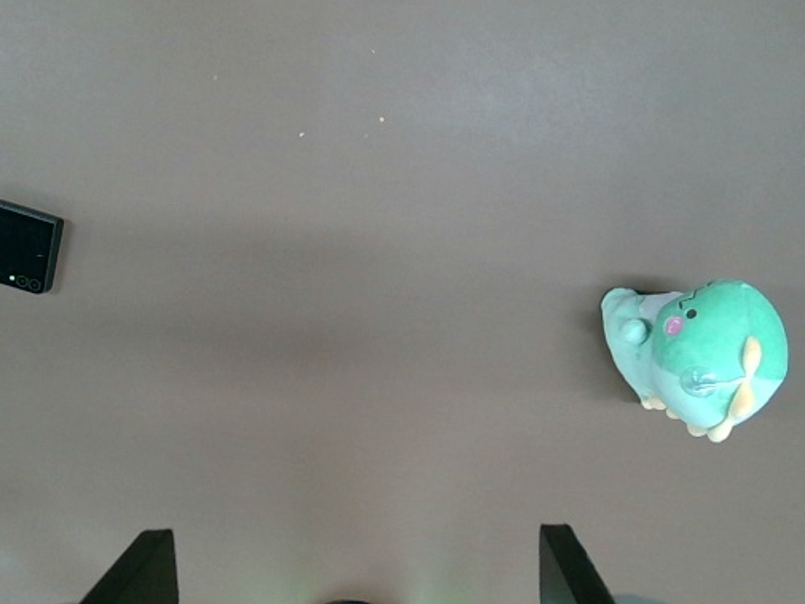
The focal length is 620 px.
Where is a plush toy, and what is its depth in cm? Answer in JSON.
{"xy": [702, 354], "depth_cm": 48.8}
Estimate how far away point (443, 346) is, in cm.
66.3
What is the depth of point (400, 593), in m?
0.743
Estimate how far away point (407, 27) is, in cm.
58.4
